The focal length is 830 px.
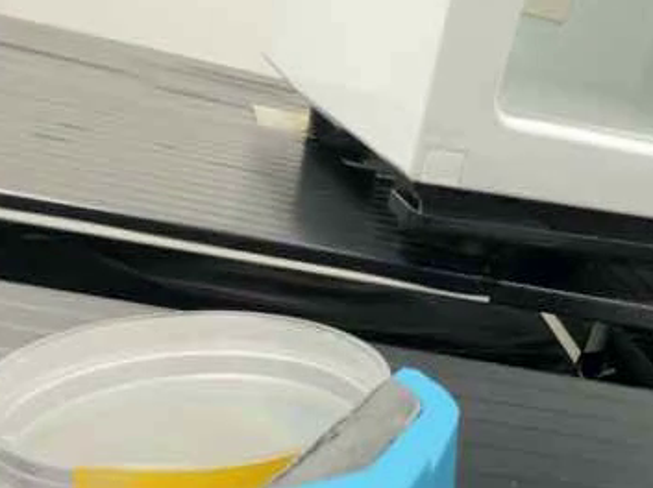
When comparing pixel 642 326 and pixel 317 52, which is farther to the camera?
pixel 317 52

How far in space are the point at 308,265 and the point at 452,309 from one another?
0.074m

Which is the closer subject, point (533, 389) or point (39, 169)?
point (533, 389)

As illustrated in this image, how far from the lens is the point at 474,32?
1.153 ft

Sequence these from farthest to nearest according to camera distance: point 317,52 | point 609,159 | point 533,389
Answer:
point 317,52 > point 609,159 > point 533,389

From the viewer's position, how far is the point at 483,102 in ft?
1.186

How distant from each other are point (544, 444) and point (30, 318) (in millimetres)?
149

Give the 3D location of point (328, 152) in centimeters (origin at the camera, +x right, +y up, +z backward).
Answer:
(0.2, 6.2, -57.9)

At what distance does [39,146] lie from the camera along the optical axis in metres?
0.452

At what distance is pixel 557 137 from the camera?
1.211 feet

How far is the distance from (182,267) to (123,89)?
0.906ft

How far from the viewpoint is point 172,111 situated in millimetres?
597

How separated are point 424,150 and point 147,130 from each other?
225 mm

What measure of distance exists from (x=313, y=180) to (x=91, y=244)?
14.9 centimetres

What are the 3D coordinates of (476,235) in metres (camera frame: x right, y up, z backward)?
(0.069, 0.004, -0.382)

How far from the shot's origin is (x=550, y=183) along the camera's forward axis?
0.376m

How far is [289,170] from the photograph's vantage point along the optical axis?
1.674 feet

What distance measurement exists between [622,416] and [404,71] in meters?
0.201

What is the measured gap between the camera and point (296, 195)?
0.461 metres

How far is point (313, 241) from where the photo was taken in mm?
393

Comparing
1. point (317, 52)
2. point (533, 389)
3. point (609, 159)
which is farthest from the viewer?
point (317, 52)

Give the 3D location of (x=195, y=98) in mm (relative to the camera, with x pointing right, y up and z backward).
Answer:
(-97, 108, -654)
